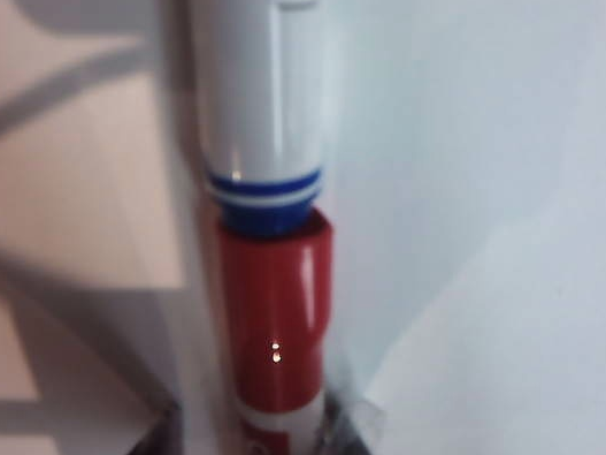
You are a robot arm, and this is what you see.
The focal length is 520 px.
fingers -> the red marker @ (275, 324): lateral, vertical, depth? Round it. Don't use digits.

zero inches right / one inch up / zero inches back

